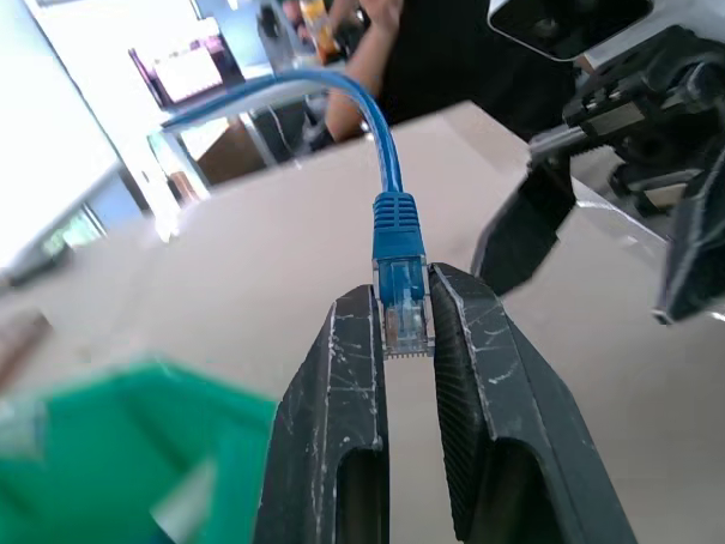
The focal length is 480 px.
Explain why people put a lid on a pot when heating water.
A lid traps heat and steam, so the water boils faster.
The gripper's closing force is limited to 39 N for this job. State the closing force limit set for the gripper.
39 N
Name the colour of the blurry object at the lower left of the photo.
The blurry object at the lower left is green.
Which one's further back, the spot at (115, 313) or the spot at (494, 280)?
spot at (115, 313)
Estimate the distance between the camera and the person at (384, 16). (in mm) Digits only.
816
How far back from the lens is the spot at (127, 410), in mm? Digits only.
203
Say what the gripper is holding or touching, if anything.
The gripper is holding the plug end of a network cable between its jaws.
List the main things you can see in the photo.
Gripper jaws, network cable, table, green object, person, another robot gripper, screen
